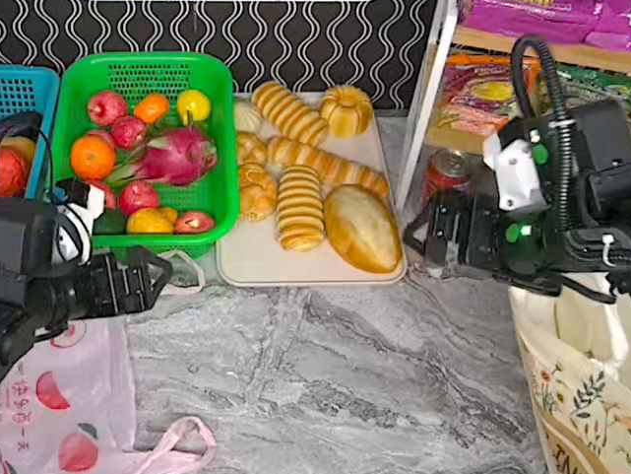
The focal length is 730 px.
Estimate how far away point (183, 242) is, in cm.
100.6
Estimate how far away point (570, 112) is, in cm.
52.8
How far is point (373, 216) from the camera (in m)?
1.025
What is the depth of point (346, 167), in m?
1.120
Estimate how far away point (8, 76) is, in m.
1.156
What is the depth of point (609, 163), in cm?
52.2
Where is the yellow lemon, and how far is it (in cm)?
(190, 105), 117.6 cm
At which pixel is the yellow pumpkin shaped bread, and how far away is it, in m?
(347, 110), 1.177 m
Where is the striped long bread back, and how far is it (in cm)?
(288, 111), 117.6 cm
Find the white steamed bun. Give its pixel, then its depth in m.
(248, 112), 1.179 m
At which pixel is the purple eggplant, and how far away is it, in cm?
(27, 123), 116.0 cm
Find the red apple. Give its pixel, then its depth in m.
(107, 108), 1.174 m
